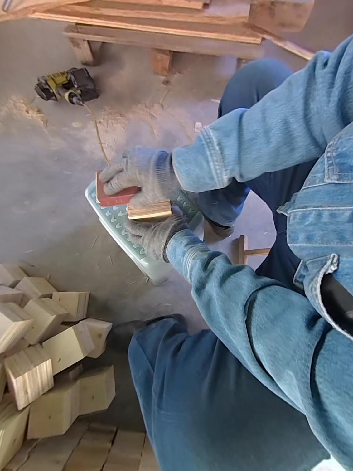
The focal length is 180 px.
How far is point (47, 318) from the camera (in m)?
0.56
